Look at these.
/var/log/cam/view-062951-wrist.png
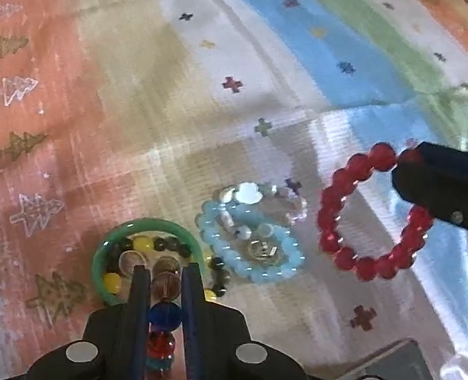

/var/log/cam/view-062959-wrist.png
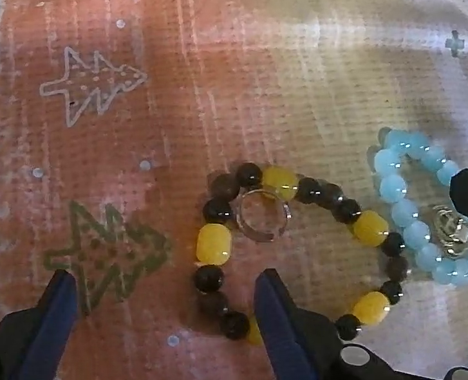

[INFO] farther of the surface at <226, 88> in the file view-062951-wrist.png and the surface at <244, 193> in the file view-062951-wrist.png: surface at <226, 88> in the file view-062951-wrist.png
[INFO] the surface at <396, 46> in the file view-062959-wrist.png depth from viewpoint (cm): 18
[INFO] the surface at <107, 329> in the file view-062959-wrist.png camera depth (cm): 11
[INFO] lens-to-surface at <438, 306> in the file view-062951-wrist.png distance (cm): 27
